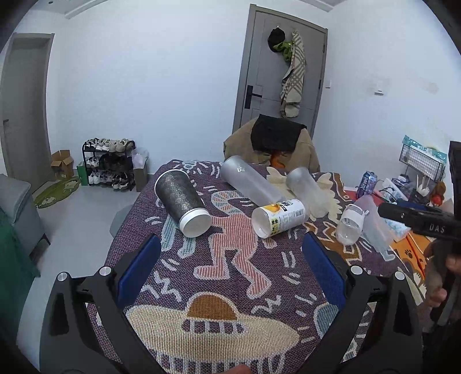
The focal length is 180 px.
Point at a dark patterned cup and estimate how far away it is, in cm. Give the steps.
Location: (173, 188)
Endpoints: (167, 211), (198, 195)
Size in the image = sqrt((198 - 167)**2 + (211 - 195)**2) = 35 px
Actual size ~ 6.8 cm
Depth = focal length * actual size / size in the image = 180 * 6.8 / 35 = 35.0 cm
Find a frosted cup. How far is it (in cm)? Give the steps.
Location: (237, 173)
Endpoints: (242, 194), (259, 174)
Size in the image = sqrt((259 - 242)**2 + (194 - 174)**2) = 26 px
Actual size ~ 7.1 cm
Depth = focal length * actual size / size in the image = 180 * 7.1 / 26 = 49.2 cm
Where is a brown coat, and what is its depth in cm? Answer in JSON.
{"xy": [237, 143], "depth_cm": 109.2}
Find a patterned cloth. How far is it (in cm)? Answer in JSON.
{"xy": [226, 297], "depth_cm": 22.1}
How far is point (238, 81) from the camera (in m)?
1.49
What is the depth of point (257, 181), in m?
0.45
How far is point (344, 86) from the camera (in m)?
1.17
